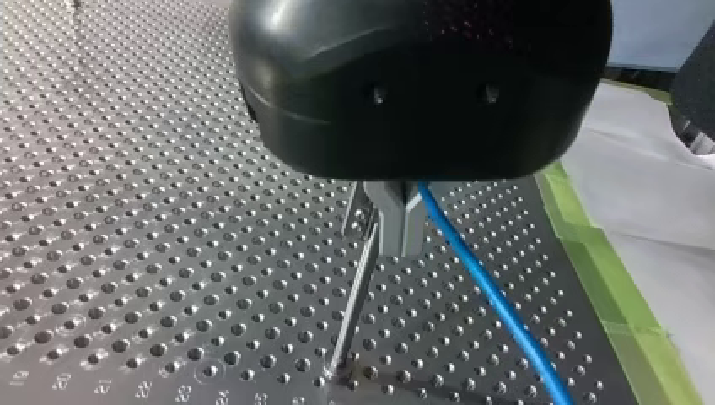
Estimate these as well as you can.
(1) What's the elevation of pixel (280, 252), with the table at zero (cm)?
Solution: 0.0 centimeters
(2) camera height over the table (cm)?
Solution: 25.3 centimeters
